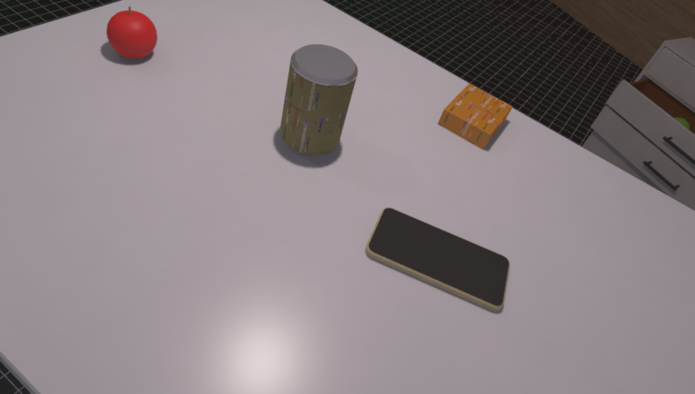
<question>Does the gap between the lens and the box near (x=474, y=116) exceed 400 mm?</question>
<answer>yes</answer>
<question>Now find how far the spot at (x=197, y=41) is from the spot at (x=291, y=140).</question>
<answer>approx. 244 mm</answer>
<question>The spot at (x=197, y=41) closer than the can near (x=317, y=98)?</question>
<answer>no</answer>
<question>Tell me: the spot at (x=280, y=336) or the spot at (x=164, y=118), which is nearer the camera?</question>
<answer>the spot at (x=280, y=336)</answer>
